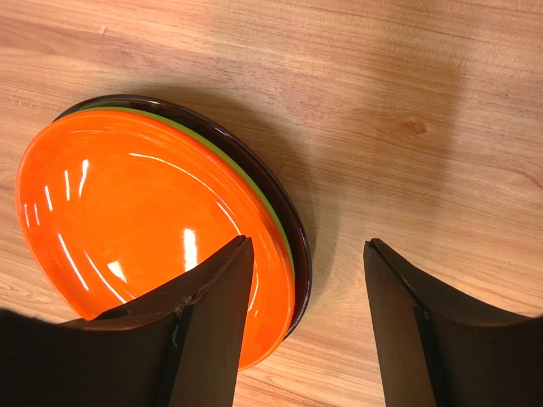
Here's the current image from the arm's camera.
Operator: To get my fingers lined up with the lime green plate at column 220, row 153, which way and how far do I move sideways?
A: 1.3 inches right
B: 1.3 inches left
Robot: B
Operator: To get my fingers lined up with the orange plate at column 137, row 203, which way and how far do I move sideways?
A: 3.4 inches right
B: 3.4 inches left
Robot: B
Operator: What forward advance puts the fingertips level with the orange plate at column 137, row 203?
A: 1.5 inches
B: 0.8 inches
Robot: A
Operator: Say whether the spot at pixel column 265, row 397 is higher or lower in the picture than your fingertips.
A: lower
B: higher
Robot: A
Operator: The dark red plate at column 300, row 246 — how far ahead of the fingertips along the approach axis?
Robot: 0.3 inches
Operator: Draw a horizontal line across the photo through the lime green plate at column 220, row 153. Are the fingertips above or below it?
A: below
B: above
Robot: A
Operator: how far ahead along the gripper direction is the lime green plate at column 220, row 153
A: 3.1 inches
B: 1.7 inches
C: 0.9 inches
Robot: C
